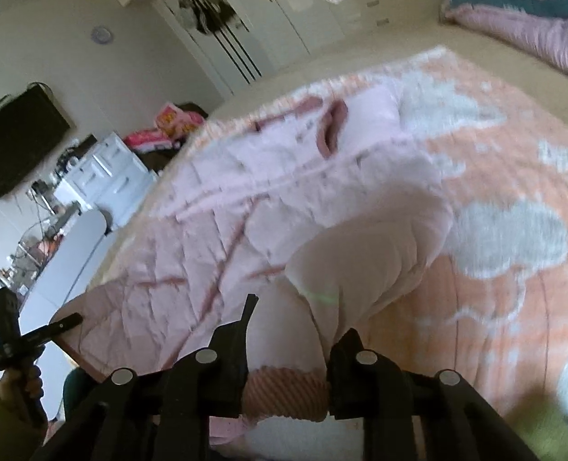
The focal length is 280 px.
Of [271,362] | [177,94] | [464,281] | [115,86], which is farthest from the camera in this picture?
[177,94]

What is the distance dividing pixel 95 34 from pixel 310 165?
2.897m

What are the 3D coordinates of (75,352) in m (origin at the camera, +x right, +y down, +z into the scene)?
(-0.296, 0.171, 0.283)

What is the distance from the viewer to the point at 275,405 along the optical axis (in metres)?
0.067

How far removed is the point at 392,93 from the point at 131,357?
555mm

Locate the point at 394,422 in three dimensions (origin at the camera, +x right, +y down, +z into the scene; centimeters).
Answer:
(2.6, 4.5, 5.0)

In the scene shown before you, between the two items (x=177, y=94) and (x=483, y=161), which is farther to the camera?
(x=177, y=94)

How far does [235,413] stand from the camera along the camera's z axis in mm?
62

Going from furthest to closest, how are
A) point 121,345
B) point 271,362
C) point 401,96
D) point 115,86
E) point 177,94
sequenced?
1. point 177,94
2. point 115,86
3. point 401,96
4. point 121,345
5. point 271,362

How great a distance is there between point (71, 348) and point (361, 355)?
1.351ft

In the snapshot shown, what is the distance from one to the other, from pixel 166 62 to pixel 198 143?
2.467 m

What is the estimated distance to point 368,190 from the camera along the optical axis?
295mm

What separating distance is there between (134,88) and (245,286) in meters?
2.713

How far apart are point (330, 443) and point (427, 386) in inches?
6.28

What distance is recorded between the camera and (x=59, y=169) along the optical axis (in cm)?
135.2

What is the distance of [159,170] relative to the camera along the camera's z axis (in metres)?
1.810

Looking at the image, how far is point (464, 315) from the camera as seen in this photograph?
17.7 cm

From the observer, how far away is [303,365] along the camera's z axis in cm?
7.5

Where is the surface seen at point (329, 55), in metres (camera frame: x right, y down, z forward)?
(0.229, -0.881, 1.190)

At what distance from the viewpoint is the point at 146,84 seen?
2.271 meters

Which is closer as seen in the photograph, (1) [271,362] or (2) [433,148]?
(1) [271,362]

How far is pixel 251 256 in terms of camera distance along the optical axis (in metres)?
0.331

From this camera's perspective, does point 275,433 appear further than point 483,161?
No
